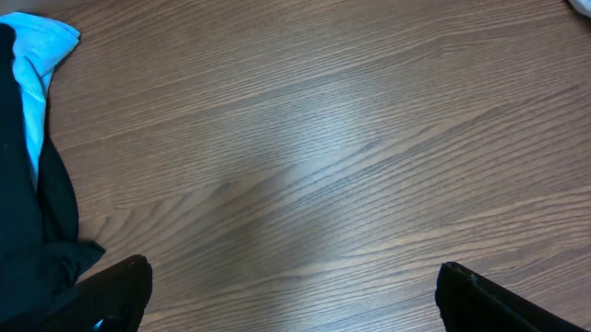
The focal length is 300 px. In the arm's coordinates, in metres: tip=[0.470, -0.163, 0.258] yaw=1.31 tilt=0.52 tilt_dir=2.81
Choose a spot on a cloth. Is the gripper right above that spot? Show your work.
Cloth: at (46, 41)
Going straight down, the gripper lands at: (287, 209)
Gap right in the picture ≈ -0.281 m
Gap up in the picture ≈ 0.193 m
Picture right, in the arm's axes = (cos(yaw), sin(yaw)) = (cos(1.31), sin(1.31)) = (0.258, 0.966)
Picture up, in the arm's axes = (-sin(yaw), cos(yaw)) = (-0.966, 0.258)
Move = gap right × picture right + gap up × picture up = -0.281 × (0.258, 0.966) + 0.193 × (-0.966, 0.258) = (-0.259, -0.222) m
New position = tip + move = (0.470, -0.163) + (-0.259, -0.222) = (0.211, -0.385) m
Length of the move = √((-0.259)² + (-0.222)²) = 0.341 m
Lined up (within 0.02 m)? 0.341 ≥ 0.02, so no
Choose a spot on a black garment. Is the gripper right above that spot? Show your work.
Black garment: at (46, 258)
Going straight down, the gripper lands at: (287, 209)
Gap right in the picture ≈ -0.256 m
Gap up in the picture ≈ -0.052 m
Picture right, in the arm's axes = (cos(yaw), sin(yaw)) = (cos(1.31), sin(1.31)) = (0.258, 0.966)
Picture up, in the arm's axes = (-sin(yaw), cos(yaw)) = (-0.966, 0.258)
Move = gap right × picture right + gap up × picture up = -0.256 × (0.258, 0.966) + (-0.052) × (-0.966, 0.258) = (-0.016, -0.261) m
New position = tip + move = (0.470, -0.163) + (-0.016, -0.261) = (0.454, -0.424) m
Length of the move = √((-0.016)² + (-0.261)²) = 0.261 m
Lined up (within 0.02 m)? 0.261 ≥ 0.02, so no
